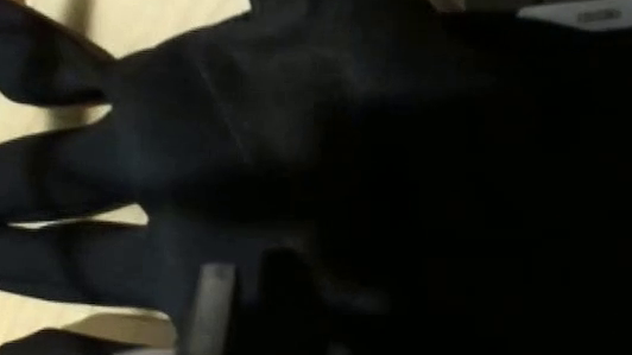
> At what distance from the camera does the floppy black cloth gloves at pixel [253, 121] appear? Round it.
0.21 meters.
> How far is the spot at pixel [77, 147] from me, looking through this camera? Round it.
0.22 meters.
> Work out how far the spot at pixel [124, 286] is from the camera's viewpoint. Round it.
0.23 meters.
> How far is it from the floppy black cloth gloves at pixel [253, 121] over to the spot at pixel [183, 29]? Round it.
0.04 meters.
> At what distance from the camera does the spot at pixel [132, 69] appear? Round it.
0.22 meters.
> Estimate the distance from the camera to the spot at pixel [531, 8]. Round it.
0.22 meters.
